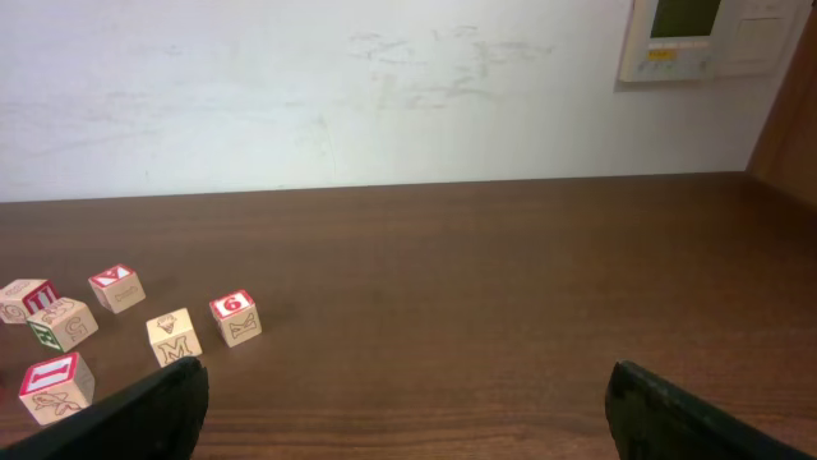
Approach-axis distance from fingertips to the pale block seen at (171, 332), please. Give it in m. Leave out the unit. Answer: 0.182
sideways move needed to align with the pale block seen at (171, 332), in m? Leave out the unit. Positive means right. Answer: -0.181
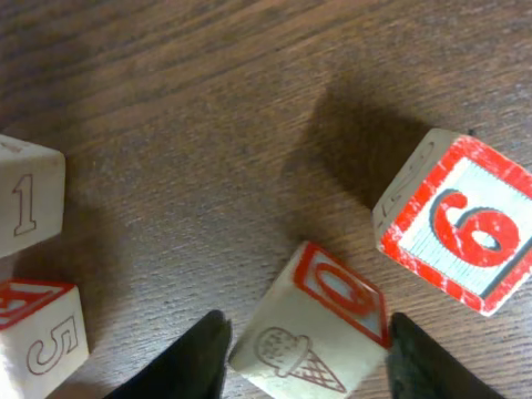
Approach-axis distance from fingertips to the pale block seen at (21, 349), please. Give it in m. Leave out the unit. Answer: 0.006
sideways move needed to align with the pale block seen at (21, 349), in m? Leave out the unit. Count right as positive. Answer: -0.085
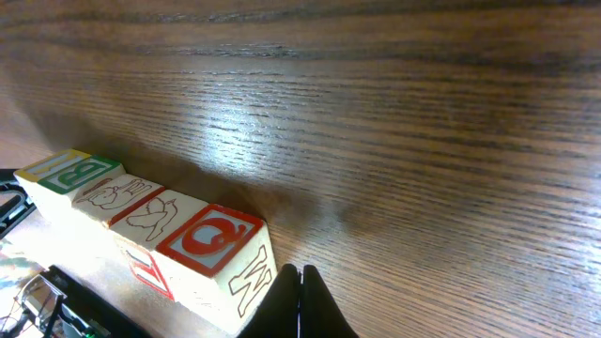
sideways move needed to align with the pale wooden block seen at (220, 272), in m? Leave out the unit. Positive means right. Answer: -0.024
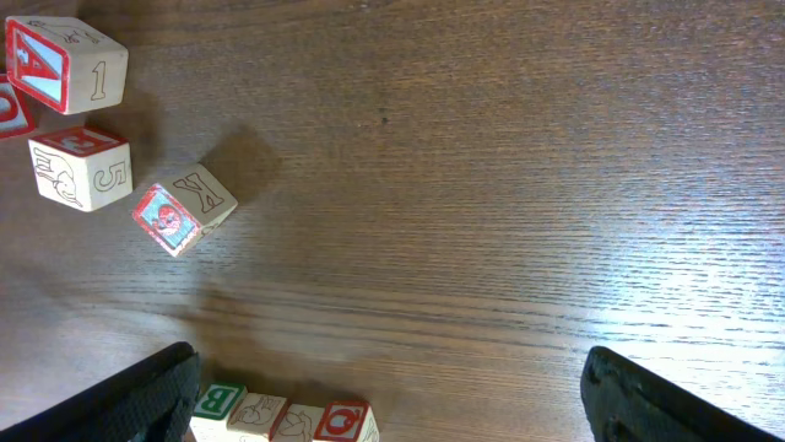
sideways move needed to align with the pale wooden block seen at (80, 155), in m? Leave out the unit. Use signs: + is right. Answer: -0.147
